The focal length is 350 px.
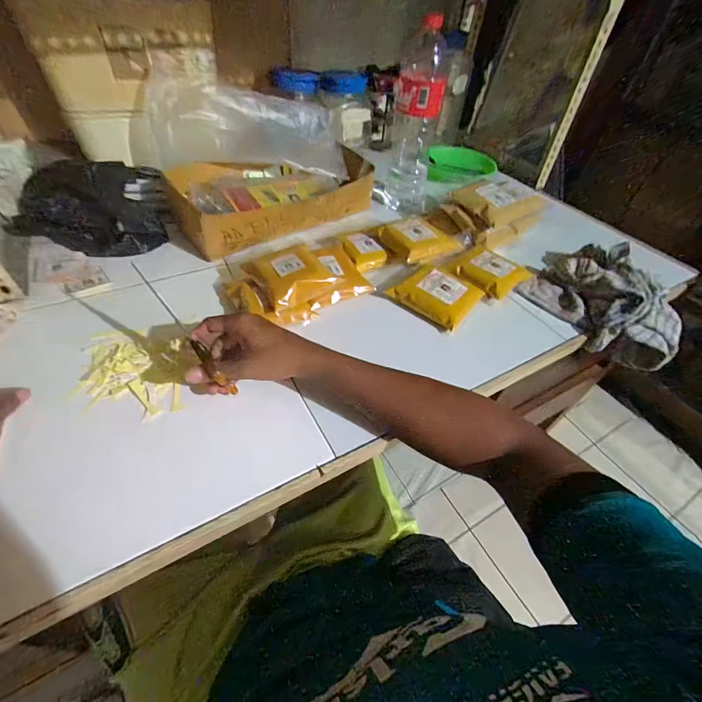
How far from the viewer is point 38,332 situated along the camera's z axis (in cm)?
47.3

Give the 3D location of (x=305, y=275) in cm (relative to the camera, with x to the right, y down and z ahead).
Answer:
(-6.3, -10.6, 49.4)

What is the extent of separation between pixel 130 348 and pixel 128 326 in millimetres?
55

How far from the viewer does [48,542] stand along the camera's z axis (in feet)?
1.047

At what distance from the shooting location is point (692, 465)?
3.813ft

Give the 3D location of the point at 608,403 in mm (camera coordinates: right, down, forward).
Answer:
(911, 185, 1252)

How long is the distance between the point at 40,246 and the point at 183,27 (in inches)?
16.78

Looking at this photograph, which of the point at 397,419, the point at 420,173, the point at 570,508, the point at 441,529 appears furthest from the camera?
the point at 441,529

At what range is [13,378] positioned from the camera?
41.2 centimetres

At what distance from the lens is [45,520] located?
1.067 ft

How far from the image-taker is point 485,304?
579 mm

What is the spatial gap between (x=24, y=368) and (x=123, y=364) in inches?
4.36

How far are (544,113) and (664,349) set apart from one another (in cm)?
65.9

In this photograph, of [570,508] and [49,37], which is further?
[49,37]

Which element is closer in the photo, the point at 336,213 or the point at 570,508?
the point at 570,508

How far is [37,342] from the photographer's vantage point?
0.462 meters

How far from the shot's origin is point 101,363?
0.443 m

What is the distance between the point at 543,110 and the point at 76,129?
1003mm

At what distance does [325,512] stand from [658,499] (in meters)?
1.255

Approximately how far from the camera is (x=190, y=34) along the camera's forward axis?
1.896ft

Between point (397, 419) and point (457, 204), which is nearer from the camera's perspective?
point (397, 419)

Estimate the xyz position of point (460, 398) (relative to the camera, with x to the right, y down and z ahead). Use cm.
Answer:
(12.5, 5.4, 40.4)

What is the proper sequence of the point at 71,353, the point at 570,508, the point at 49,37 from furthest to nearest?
the point at 49,37
the point at 71,353
the point at 570,508
